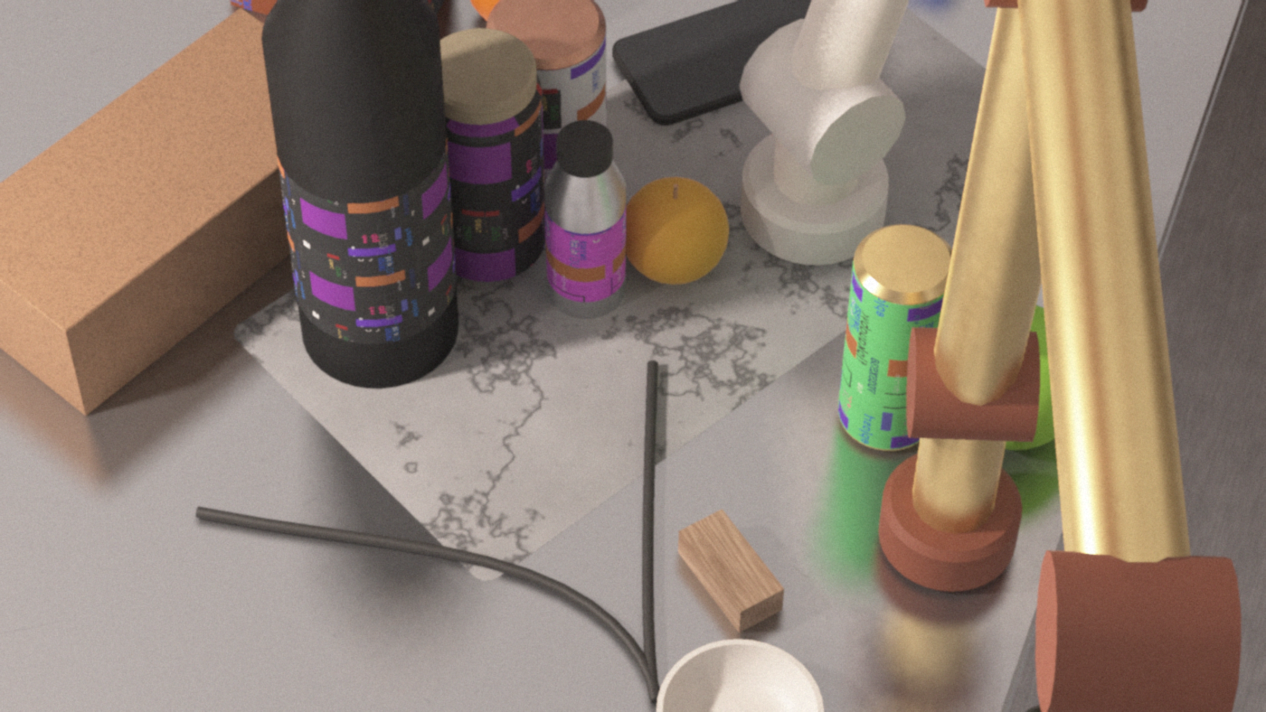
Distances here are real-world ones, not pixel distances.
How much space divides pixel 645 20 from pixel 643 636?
1.466 feet

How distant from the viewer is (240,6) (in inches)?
68.75

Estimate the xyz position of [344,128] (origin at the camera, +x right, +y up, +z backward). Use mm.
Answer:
(-142, 112, -1401)

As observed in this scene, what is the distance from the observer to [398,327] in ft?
5.017

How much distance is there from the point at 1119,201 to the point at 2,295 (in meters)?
0.725

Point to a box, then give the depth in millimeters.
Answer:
(143, 219), 1544 millimeters

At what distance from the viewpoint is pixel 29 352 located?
1.555m

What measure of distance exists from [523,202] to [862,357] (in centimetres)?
21.4

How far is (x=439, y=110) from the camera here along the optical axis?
1439 millimetres

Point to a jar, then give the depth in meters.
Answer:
(494, 153), 1.523 meters

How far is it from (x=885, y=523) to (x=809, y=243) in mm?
197

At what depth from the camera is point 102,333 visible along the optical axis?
4.999 feet

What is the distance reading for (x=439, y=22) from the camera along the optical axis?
1741 millimetres

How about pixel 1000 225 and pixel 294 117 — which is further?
pixel 294 117

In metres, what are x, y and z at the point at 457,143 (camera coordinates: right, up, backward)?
(-0.094, 0.113, -1.519)

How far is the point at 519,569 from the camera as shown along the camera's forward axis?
1487mm

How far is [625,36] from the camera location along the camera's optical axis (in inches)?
68.30

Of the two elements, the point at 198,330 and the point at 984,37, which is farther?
the point at 984,37

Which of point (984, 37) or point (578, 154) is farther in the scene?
point (984, 37)
